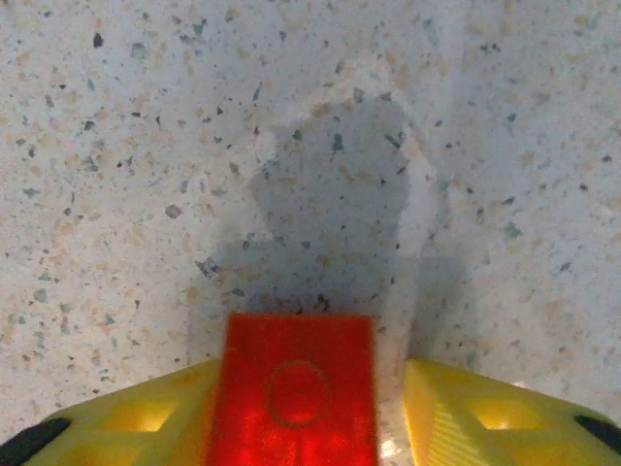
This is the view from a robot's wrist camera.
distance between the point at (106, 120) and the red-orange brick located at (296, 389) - 73 millimetres
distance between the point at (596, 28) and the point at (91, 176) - 114 millimetres
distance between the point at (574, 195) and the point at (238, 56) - 80 millimetres
